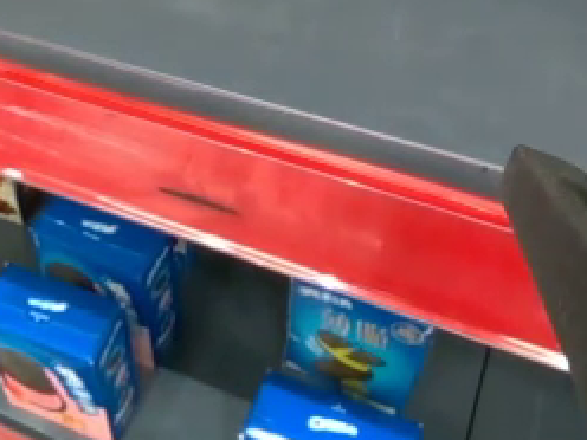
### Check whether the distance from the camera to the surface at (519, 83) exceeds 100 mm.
Yes

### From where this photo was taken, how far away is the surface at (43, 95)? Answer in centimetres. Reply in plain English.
The surface at (43, 95) sits 24 cm from the camera.

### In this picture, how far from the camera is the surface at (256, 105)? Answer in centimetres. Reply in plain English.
The distance between the lens and the surface at (256, 105) is 24 cm.

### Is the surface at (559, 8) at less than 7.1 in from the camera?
No

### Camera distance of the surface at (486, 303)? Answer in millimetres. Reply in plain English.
The surface at (486, 303) lies at roughly 234 mm from the camera.

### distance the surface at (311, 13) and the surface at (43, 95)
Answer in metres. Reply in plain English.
The distance of the surface at (311, 13) from the surface at (43, 95) is about 0.09 m.

